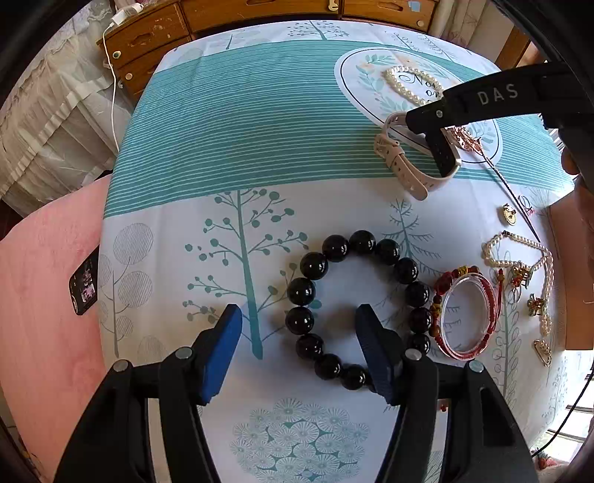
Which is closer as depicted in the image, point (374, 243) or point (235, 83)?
point (374, 243)

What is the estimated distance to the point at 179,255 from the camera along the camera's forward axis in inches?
5.43

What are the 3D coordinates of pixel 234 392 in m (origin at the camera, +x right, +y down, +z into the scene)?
(-0.037, 0.085, 0.117)

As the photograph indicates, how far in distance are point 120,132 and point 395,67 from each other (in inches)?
42.95

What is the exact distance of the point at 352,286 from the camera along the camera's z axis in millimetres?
129

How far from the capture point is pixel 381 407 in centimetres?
11.0

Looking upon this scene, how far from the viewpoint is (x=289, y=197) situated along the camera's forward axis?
5.64 inches

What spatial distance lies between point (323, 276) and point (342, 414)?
0.087 meters

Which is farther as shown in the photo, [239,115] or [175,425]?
[239,115]

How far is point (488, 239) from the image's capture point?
0.427 ft

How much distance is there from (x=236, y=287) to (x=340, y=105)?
0.166 metres

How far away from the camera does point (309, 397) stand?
4.50 inches

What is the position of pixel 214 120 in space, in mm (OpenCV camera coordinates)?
(-69, -113, 164)

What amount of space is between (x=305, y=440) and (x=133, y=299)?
0.495ft

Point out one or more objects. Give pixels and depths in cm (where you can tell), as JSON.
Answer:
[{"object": "worktop", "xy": [230, 123], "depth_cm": 16.1}, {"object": "black bracelet", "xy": [356, 308]}]

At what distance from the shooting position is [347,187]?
0.143m

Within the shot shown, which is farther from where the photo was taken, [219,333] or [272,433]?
[272,433]

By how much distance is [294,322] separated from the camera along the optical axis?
0.115 metres
